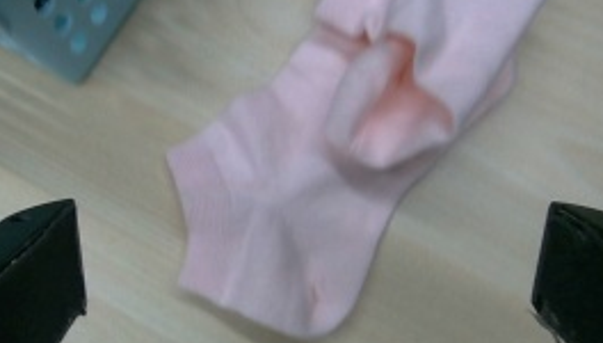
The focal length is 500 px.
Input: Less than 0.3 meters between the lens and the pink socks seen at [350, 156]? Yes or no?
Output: yes
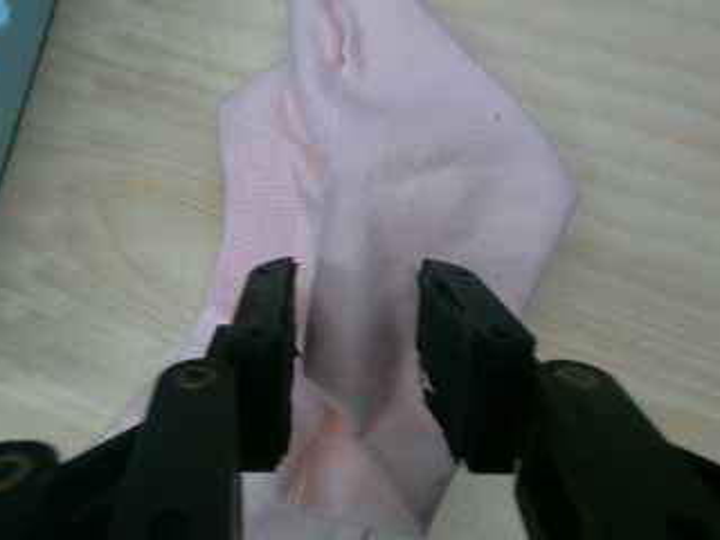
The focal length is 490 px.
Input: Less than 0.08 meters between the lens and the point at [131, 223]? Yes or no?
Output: no
